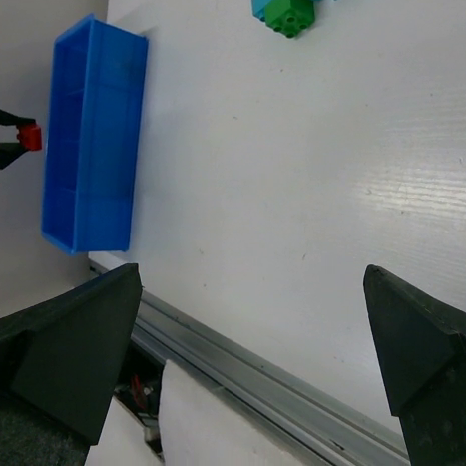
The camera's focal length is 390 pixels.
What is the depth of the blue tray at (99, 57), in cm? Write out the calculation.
Actual size ≈ 32.5 cm
Edges: (81, 252), (103, 23)
Size in the image = sqrt((103 - 81)^2 + (252 - 23)^2) = 230 px
Depth = focal length * actual size / size in the image = 390 * 32.5 / 230 = 55.1 cm
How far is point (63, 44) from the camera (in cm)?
65.9
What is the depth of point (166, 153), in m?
0.540
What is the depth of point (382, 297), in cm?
12.6
